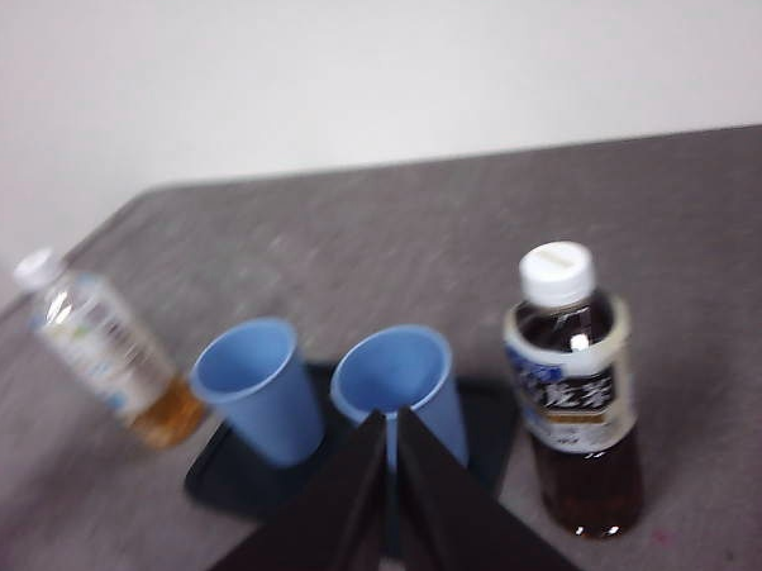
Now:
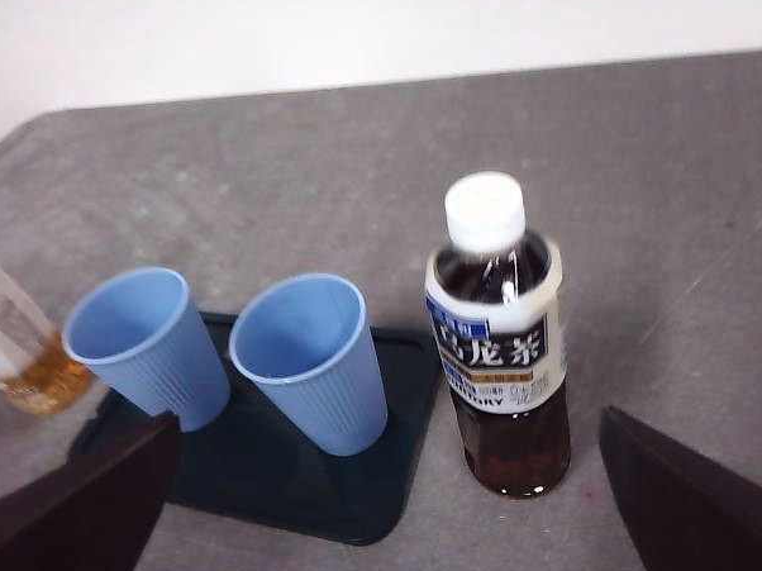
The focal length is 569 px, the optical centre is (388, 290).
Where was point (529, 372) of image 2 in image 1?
[601, 415]
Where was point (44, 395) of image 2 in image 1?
[165, 428]
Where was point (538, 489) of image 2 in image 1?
[613, 530]
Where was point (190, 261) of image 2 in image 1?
[285, 316]
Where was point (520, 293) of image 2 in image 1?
[592, 342]
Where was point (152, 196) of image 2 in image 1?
[250, 259]
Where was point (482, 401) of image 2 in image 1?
[559, 441]
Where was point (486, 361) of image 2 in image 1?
[561, 403]
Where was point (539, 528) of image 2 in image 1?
[614, 568]
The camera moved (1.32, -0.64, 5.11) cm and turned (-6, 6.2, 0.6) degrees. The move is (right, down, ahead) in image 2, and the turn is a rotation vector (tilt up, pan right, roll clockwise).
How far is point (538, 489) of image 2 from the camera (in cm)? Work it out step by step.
Same point in image 1: (613, 530)
Lens distortion: small
With the camera's turn undone = (613, 530) rotated by (6, -6.2, -0.6) degrees = (540, 454)
Disparity in y = 454 - 489 = -35 px
Pixels from centre = 454 - 290 = 164 px
Depth = (focal length × move down - pixels from centre × move ahead) / disparity = (569 × (-0.64) - 164 × 5.11) / (-35) = (-364.16 - 838.04) / (-35) = -1202.2 / (-35) = 34.3 cm
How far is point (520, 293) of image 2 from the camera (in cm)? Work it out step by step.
Same point in image 1: (592, 342)
Lens distortion: small
With the camera's turn undone = (592, 342) rotated by (6, -6.2, -0.6) degrees = (524, 280)
Disparity in y = 280 - 293 = -13 px
Pixels from centre = 280 - 290 = -10 px
Depth = (focal length × move down - pixels from centre × move ahead) / disparity = (569 × (-0.64) - (-10) × 5.11) / (-13) = (-364.16 - (-51.1)) / (-13) = -313.06 / (-13) = 24.1 cm
